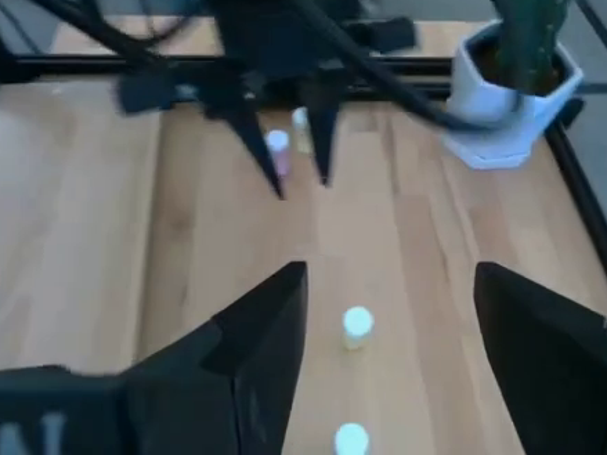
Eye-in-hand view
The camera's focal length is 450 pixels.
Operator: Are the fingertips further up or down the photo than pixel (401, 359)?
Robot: Up.
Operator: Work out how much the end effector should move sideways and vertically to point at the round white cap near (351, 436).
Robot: 0.5 cm to the left, 24.3 cm down.
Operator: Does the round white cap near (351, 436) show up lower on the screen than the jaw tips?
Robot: Yes.
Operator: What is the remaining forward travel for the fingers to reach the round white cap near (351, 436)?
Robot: 17.0 cm.
